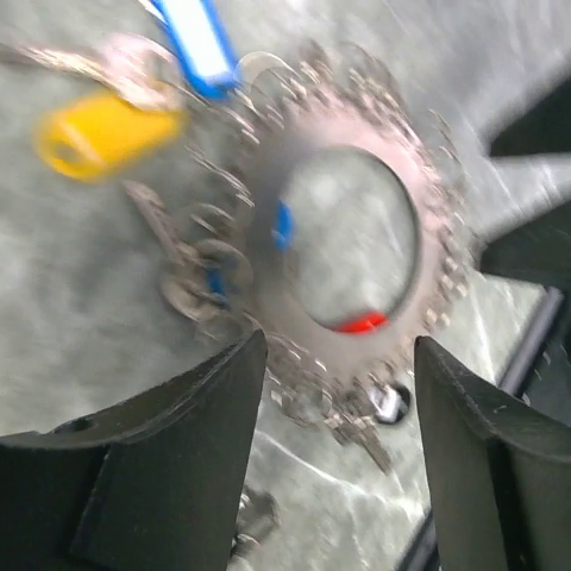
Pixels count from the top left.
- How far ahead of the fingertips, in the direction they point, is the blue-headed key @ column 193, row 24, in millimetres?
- 102mm.
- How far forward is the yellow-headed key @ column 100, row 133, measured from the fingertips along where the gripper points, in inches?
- 2.1in.
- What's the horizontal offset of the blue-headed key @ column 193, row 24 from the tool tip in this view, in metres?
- 0.056m to the left.
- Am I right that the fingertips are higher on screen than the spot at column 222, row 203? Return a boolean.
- False.
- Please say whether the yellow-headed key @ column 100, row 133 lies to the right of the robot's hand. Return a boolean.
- False
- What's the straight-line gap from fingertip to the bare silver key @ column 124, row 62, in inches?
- 4.7in.
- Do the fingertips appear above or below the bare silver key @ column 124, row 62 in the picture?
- Below.
